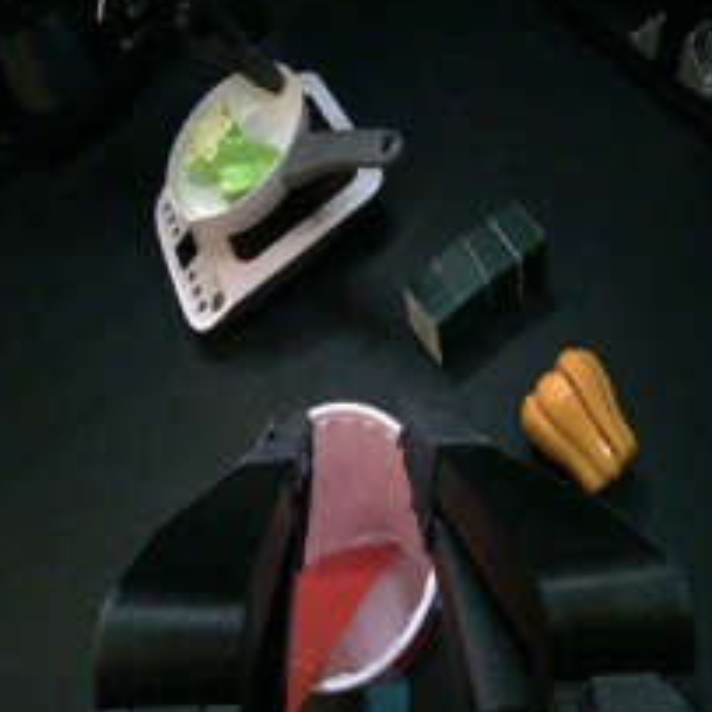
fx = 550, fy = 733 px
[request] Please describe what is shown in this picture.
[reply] A black gripper holds a cup with a red object inside it above a dark surface, on which there are a white pan containing green pieces on a white scale-like device, a dark green segmented block and an orange-yellow toy pepper.
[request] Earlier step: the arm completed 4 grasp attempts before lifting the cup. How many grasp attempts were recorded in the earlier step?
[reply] 4 grasp attempts
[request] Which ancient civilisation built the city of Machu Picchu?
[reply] Machu Picchu was built by the Inca civilisation.
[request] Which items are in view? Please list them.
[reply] Gripper, cup, red object, pan, green pieces, white scale-like device, dark green block, orange-yellow pepper
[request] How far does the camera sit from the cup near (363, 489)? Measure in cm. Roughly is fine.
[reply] 30 cm
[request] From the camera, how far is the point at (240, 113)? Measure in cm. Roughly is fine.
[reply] 43 cm
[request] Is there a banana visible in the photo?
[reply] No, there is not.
